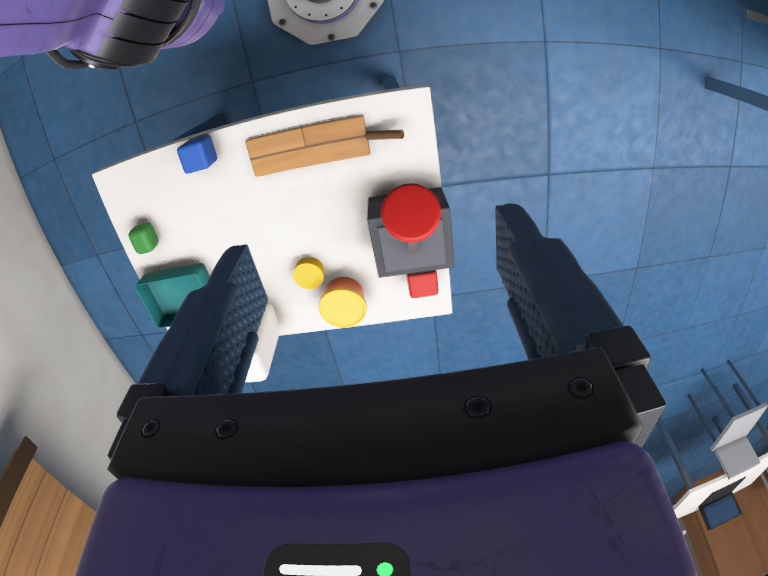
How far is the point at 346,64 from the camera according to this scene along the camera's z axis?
1152mm

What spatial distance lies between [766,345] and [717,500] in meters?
1.230

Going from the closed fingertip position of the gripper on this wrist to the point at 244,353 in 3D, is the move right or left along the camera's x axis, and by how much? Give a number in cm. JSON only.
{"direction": "left", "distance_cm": 4.4}

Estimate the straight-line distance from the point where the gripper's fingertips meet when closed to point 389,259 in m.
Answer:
0.541

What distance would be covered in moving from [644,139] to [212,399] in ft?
5.632

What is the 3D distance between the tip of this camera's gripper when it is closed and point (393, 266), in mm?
549

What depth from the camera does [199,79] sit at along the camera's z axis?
1147 millimetres

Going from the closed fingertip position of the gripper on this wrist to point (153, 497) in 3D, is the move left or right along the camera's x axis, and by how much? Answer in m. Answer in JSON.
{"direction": "left", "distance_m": 0.034}

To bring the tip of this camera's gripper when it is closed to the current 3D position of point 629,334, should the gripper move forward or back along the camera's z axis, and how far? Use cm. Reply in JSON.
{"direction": "back", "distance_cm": 7.7}

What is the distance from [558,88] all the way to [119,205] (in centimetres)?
137.6

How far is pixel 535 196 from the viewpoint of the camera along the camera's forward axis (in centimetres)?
142.9

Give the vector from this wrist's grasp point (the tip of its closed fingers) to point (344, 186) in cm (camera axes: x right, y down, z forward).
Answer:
(-7.0, -17.6, 57.1)

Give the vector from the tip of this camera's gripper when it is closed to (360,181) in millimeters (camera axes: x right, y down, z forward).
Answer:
(-40, -184, 566)

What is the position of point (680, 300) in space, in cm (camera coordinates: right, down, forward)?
(160.6, 6.8, 174.3)

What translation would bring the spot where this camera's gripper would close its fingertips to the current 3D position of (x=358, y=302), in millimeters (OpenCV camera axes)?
(-48, 42, 654)

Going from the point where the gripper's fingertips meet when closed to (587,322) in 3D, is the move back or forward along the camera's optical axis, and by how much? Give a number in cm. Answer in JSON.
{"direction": "back", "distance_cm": 7.0}

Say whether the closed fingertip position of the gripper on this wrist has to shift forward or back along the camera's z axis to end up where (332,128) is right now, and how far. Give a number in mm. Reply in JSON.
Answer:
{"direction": "forward", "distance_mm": 497}

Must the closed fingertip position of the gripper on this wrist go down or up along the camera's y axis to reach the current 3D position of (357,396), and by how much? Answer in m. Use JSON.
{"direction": "down", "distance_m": 0.031}

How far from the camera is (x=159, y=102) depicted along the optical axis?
117.8cm

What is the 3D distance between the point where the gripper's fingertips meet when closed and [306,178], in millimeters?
608
